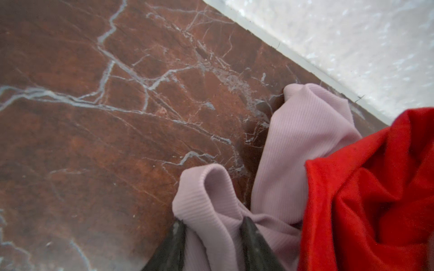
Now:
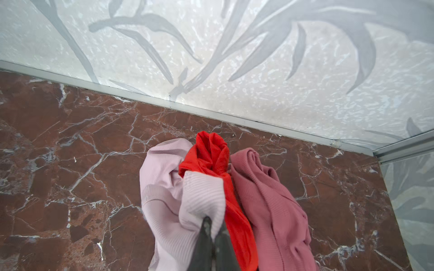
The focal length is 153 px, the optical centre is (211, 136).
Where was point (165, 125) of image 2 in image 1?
[204, 51]
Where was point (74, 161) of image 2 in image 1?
out of view
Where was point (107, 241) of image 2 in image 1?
out of view
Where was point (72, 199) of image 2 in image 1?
out of view
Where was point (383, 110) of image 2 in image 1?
out of view
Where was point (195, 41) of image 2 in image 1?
out of view
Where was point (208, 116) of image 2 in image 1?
[295, 60]
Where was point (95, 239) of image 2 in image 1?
out of view
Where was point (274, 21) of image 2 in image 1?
out of view
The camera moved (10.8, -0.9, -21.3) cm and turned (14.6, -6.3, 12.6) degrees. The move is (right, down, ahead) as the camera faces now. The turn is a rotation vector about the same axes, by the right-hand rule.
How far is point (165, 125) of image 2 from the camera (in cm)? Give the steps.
Match in image 1: (204, 51)
Lens distortion: small, but non-square pixels can throw off triangulation
Estimated depth ≈ 36.4 cm
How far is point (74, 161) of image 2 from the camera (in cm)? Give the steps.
Match in image 1: out of view, so can't triangulate
Estimated depth ≈ 30.5 cm
